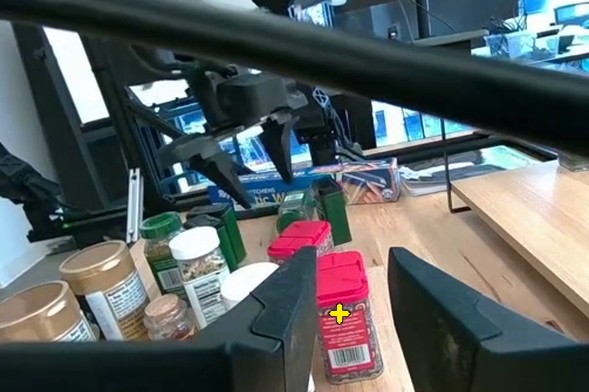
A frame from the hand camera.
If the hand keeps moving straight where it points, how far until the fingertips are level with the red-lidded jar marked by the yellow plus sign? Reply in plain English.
The red-lidded jar marked by the yellow plus sign: 0.130 m.
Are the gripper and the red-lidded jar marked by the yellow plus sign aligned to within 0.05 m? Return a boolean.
false
